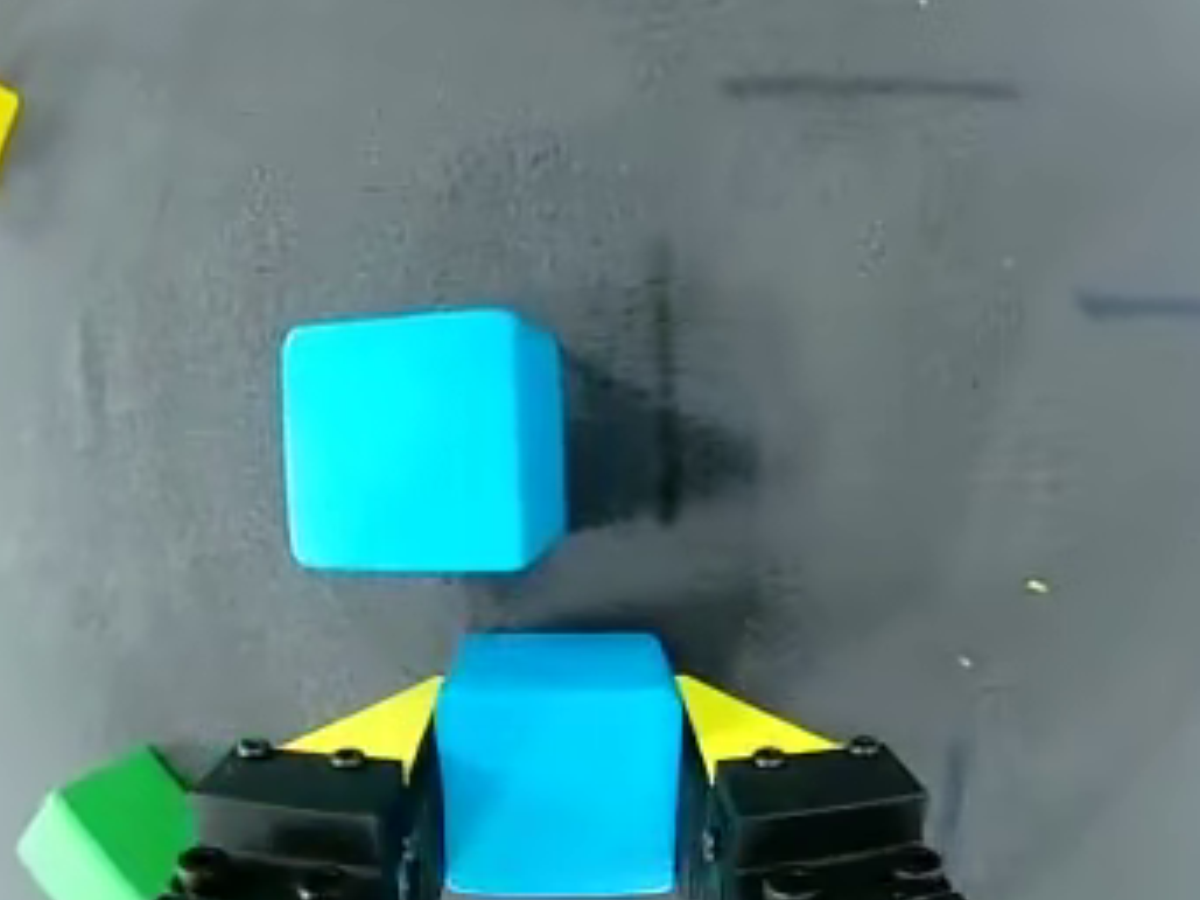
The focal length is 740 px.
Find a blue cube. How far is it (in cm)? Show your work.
Location: (418, 418)
Endpoints: (420, 315), (429, 570)
Span in pixels = √((429 − 420)² + (570 − 315)²) = 255 px
Actual span ≈ 2.9 cm
Distance from the camera = focal length × actual span / span in pixels = 740 × 2.9 / 255 = 8.4 cm
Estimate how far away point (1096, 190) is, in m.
0.098
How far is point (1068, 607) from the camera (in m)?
0.098
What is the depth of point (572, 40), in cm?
11.2
